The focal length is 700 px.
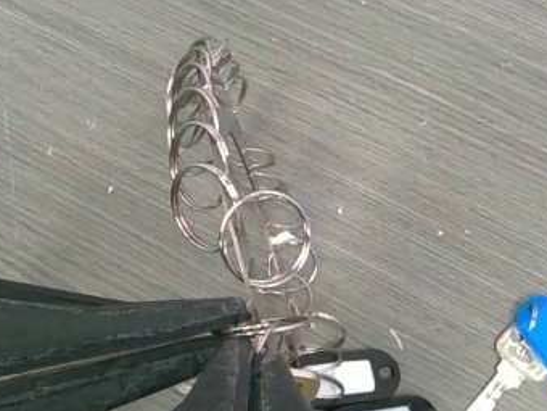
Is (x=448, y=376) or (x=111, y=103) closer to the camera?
(x=448, y=376)

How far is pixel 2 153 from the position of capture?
0.324 meters

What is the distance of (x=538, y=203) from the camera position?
1.012ft

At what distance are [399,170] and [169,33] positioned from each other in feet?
0.414

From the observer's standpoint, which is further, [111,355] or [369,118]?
[369,118]

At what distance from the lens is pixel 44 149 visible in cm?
32.4

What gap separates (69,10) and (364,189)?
0.166 meters

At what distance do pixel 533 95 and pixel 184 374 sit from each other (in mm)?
241

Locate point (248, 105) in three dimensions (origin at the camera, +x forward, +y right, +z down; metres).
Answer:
(0.327, -0.012, -0.045)

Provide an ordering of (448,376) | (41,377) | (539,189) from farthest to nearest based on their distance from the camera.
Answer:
1. (539,189)
2. (448,376)
3. (41,377)

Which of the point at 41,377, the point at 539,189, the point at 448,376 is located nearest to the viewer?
the point at 41,377

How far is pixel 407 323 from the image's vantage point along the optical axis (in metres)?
0.296

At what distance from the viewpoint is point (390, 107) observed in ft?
1.062

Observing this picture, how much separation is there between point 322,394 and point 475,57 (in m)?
0.170

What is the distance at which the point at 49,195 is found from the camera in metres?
0.318

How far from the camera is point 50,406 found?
0.122m

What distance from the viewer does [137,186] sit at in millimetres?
318

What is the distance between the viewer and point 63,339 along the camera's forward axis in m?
0.126

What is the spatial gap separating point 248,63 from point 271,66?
11mm

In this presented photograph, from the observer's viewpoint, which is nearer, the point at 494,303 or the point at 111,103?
the point at 494,303

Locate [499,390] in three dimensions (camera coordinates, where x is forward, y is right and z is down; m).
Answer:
(0.285, 0.095, 0.078)

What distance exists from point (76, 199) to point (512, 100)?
20.3 cm

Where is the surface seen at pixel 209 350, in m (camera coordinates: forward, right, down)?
(0.147, -0.014, 0.031)
